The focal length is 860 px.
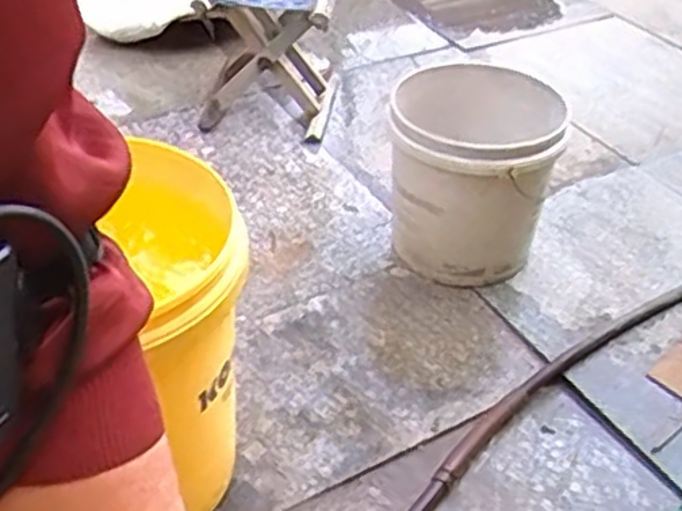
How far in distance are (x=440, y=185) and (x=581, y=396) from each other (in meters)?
0.350

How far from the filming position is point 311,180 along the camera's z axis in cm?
150.1

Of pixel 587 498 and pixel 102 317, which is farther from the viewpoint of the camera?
pixel 587 498

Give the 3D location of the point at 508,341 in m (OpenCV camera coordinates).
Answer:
(0.243, 0.125, 1.233)

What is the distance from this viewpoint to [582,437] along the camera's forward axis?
3.681 ft

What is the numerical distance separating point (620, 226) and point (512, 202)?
343 millimetres

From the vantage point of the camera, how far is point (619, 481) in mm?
1058

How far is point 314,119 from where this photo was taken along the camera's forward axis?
1604mm

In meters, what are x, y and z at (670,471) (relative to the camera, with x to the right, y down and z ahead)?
(0.421, 0.276, 1.076)

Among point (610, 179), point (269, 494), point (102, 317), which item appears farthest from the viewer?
point (610, 179)

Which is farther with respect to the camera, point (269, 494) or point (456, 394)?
point (456, 394)

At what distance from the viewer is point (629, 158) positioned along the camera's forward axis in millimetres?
1620

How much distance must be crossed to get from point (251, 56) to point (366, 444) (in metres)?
0.820

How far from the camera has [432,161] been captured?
46.19 inches

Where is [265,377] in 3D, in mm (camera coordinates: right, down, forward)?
(-100, 164, 1152)

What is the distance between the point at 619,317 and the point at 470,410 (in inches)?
11.77

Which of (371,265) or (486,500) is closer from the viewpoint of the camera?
(486,500)

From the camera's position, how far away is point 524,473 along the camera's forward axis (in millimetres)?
1060

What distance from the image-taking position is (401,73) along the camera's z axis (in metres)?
1.718

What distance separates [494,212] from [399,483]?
0.394 metres

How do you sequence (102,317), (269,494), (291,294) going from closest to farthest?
(102,317) → (269,494) → (291,294)

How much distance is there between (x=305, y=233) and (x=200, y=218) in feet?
1.651

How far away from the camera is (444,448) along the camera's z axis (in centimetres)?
109.6
